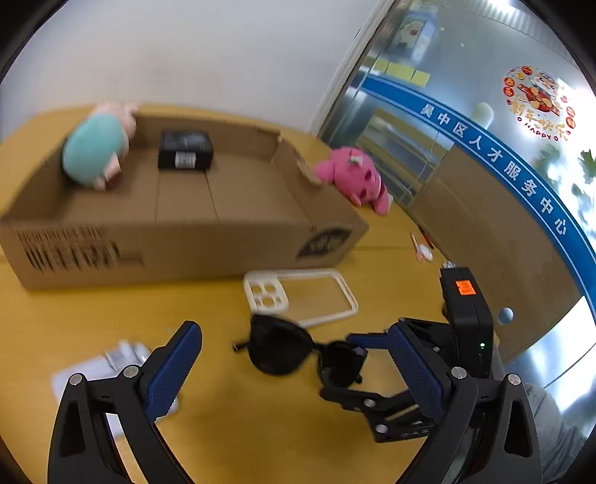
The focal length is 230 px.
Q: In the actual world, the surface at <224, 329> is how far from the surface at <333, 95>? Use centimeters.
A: 114
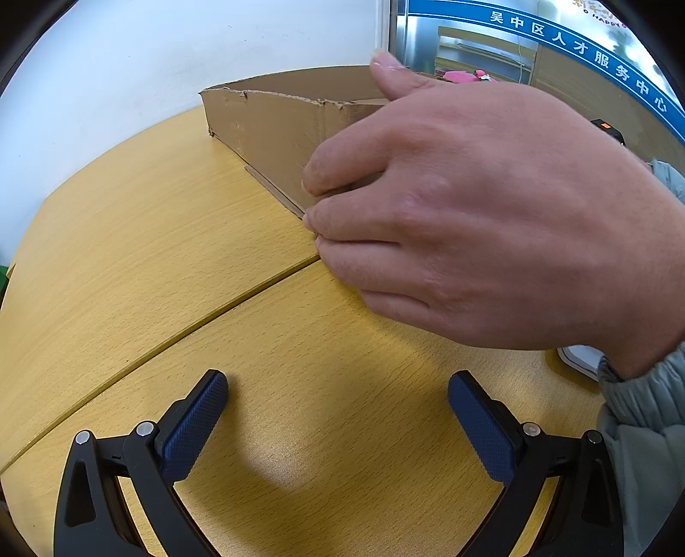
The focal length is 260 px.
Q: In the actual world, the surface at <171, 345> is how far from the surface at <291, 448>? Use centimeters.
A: 9
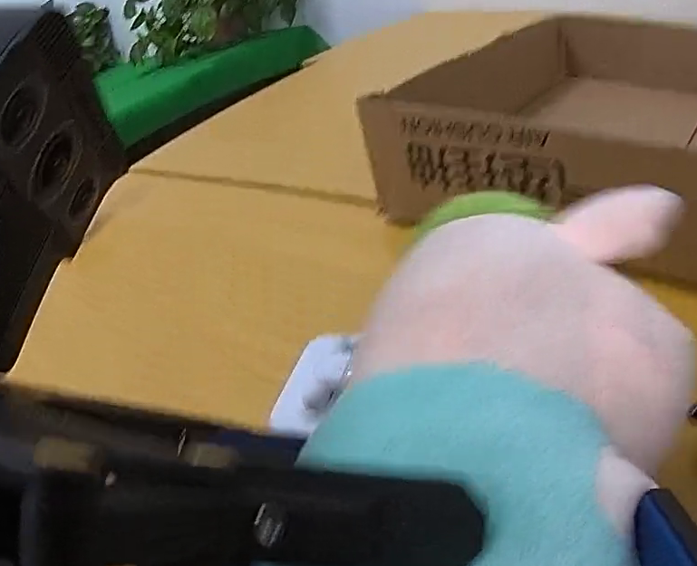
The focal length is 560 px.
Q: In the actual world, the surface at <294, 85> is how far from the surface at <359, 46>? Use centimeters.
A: 21
